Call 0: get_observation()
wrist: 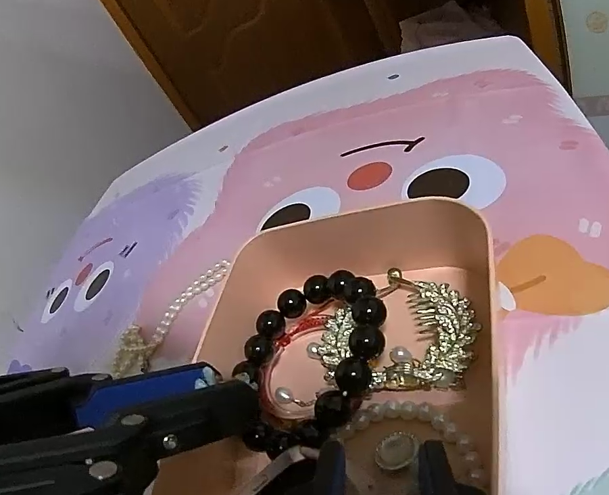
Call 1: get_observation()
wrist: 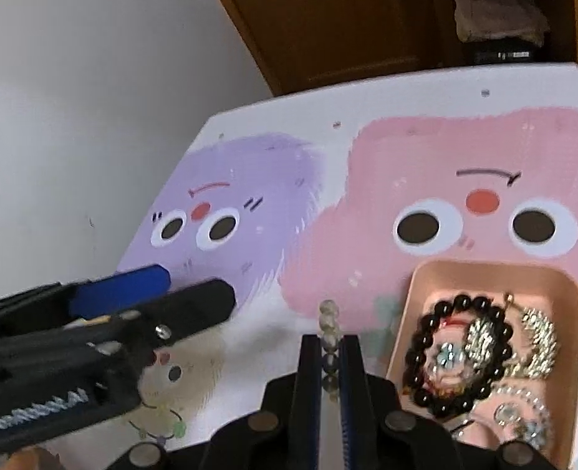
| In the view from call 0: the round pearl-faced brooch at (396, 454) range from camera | 14.3 cm |
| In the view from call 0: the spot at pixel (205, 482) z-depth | 15.9 cm |
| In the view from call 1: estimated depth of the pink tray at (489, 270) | 25.5 cm |
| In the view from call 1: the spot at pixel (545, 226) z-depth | 28.9 cm |
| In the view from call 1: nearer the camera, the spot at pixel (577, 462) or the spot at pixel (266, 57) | The spot at pixel (577, 462) |
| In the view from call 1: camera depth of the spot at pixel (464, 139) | 40.1 cm |
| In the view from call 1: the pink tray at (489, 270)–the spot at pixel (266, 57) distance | 168.1 cm |
